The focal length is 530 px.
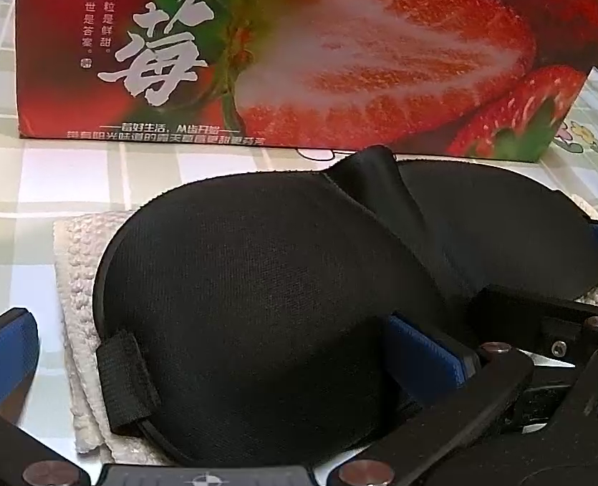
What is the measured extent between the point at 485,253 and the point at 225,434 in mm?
126

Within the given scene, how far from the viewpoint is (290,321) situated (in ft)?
0.44

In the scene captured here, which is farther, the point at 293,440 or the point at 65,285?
the point at 65,285

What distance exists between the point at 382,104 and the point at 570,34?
118 mm

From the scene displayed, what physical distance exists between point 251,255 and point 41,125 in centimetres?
12.2

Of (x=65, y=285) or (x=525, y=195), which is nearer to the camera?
(x=65, y=285)

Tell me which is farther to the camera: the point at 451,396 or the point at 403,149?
the point at 403,149

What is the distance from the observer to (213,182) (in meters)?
0.15

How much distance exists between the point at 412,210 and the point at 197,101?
0.324 feet

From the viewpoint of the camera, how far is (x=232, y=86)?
0.21 m

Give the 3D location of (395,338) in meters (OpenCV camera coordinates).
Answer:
(0.025, 0.025, 0.135)

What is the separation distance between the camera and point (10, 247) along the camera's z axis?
0.16m

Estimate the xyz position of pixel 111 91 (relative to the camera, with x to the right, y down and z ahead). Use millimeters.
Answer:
(-74, -60, 198)

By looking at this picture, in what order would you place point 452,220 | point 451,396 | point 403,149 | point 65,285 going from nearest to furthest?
point 451,396 < point 65,285 < point 452,220 < point 403,149

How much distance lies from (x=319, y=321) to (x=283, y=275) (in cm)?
1.5

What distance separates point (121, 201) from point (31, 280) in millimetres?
51

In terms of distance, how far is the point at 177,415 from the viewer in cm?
12.2

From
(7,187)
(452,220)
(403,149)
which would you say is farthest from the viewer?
(403,149)

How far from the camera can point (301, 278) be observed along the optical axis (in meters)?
0.14

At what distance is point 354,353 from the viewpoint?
0.452ft

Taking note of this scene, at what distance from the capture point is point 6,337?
114mm

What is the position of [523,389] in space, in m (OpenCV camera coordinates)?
(0.043, 0.028, 0.093)

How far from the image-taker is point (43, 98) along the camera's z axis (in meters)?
0.19
